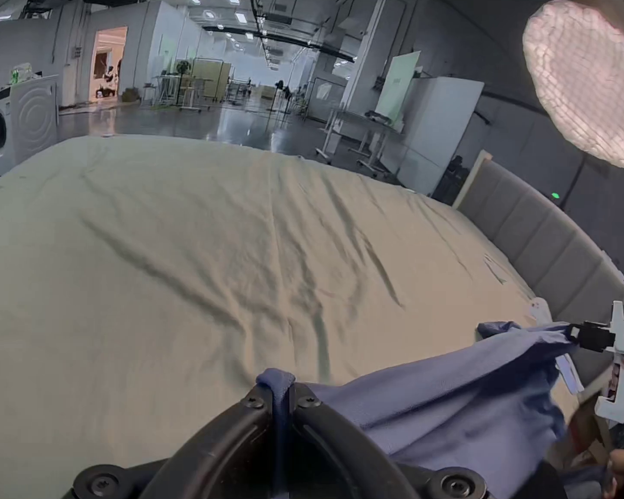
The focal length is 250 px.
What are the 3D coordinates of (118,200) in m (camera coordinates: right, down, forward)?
(-0.369, -0.107, 0.374)

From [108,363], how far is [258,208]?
15.50 inches

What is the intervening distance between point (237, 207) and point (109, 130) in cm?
374.6

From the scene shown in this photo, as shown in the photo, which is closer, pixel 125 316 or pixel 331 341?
pixel 125 316

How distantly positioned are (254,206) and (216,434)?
1.552 feet

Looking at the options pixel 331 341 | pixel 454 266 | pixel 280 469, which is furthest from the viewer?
pixel 454 266

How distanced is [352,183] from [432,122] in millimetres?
2971

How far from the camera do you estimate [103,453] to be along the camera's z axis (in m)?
0.098

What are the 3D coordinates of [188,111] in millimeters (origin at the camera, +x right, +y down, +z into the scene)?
(-2463, -3000, 4236)

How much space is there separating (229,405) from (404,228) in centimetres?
65.0

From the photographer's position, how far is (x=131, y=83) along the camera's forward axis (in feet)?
13.467

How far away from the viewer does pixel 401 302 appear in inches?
15.89

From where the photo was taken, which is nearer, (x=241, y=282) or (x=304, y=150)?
(x=241, y=282)

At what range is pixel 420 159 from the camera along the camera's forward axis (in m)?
3.102

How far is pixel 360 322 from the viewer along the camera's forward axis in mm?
331

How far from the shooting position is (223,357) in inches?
8.70

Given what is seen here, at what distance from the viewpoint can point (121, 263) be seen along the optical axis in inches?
10.35

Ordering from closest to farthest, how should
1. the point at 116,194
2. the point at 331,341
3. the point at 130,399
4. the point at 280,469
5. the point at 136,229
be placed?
the point at 280,469 → the point at 130,399 → the point at 331,341 → the point at 136,229 → the point at 116,194

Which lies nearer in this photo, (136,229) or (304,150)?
(136,229)

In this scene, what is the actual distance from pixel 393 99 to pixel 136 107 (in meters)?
5.137

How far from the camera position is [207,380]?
195mm

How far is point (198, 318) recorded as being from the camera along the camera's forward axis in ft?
0.808

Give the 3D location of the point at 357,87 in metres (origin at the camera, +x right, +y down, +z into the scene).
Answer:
(1.168, -3.851, 5.066)
